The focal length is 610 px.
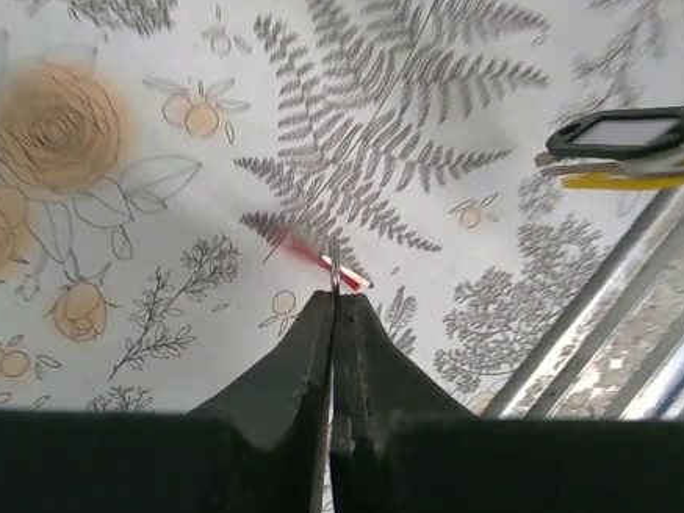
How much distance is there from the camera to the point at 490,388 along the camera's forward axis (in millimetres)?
237

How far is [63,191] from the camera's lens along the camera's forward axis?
0.613 ft

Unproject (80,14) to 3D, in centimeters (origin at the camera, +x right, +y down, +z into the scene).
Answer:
(-7.8, -7.2, 17.8)

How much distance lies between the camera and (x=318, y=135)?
0.662 feet

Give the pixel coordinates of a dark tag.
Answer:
(625, 132)

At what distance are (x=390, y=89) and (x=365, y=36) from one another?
1.9 centimetres

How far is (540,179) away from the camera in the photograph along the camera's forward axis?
0.224 metres

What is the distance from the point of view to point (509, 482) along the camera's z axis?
0.104 ft

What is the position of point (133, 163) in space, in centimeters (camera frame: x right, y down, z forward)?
(-6.5, -2.9, 19.0)

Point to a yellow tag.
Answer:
(620, 175)

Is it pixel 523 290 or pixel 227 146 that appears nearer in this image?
pixel 227 146

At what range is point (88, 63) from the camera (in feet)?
0.595

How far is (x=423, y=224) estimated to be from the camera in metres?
0.217

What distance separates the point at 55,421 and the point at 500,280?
20.9cm

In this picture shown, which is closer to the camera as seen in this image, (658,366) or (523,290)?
(523,290)

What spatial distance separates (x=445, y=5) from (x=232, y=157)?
89 mm

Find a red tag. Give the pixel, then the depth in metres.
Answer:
(309, 254), 0.209 metres

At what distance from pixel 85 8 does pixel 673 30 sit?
209mm

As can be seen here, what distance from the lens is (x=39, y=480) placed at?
1.25 inches

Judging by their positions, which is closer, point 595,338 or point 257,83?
point 257,83
